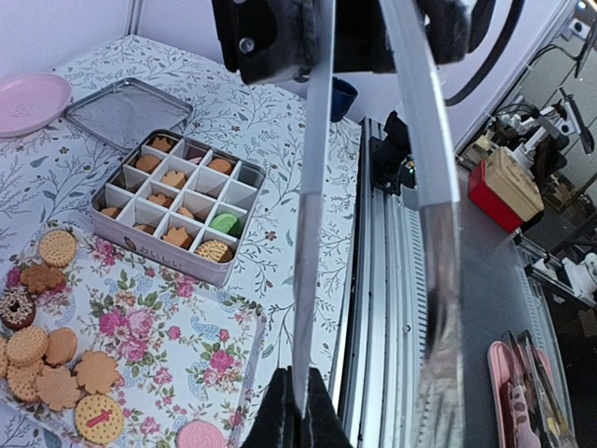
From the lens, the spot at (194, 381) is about 28.0 cm away.
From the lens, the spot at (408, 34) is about 7.1 cm away.
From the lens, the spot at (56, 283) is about 26.9 cm away.
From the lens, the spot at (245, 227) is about 36.2 cm away.
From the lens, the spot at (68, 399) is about 20.7 cm away.
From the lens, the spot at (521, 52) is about 60.2 cm away.
